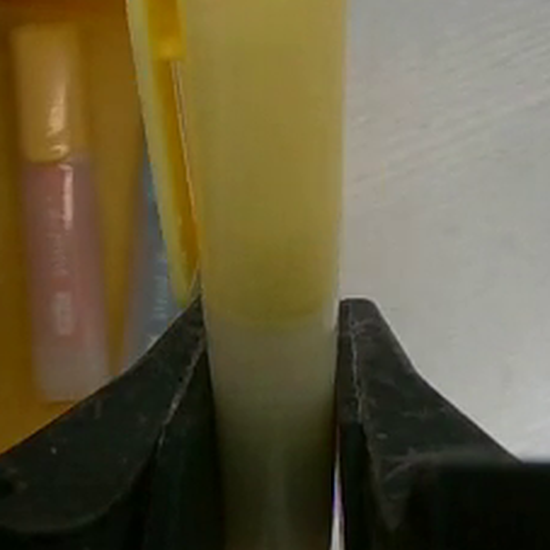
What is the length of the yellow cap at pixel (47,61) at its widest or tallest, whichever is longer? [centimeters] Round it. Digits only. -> 4
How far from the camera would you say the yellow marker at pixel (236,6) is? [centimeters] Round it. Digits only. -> 7
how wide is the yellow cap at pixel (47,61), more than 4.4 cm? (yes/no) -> No
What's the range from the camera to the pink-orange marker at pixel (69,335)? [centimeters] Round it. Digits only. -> 28
